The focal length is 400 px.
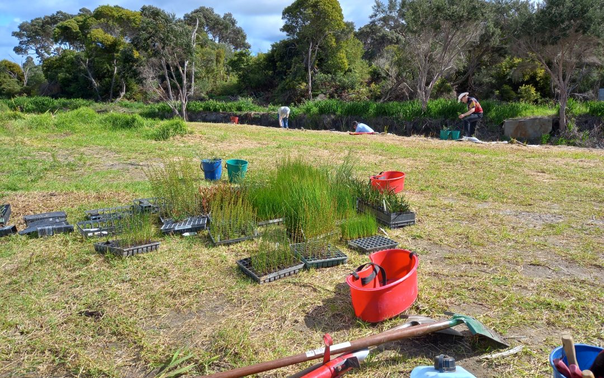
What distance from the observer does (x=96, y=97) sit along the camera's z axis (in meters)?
36.8

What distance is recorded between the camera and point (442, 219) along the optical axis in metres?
4.76

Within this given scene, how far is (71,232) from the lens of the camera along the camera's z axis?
4219mm

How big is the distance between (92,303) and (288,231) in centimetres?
196

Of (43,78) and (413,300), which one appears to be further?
(43,78)

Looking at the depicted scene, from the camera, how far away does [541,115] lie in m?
14.7

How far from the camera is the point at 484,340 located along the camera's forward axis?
2424mm

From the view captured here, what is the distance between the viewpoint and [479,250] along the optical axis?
3830mm

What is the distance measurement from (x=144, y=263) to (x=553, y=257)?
369 cm

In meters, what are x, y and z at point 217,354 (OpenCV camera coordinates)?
(-0.50, 0.98, 2.36)

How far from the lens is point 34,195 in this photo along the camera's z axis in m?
5.60

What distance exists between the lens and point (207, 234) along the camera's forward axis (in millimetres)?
4246

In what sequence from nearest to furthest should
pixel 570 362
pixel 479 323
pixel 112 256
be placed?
1. pixel 570 362
2. pixel 479 323
3. pixel 112 256

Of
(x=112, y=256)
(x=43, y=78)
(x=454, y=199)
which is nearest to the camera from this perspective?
(x=112, y=256)

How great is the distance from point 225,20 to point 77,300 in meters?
52.1

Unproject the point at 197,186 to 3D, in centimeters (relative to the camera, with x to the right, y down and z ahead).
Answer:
(-136, -3, 517)

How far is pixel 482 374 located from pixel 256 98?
102ft

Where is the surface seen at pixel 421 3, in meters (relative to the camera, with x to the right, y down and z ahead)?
(4.89, -7.56, 16.22)

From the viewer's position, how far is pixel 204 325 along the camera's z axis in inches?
105

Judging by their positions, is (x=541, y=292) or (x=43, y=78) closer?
(x=541, y=292)

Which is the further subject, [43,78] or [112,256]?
[43,78]

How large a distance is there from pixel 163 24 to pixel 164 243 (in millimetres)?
19866

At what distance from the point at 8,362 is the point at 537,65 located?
735 inches
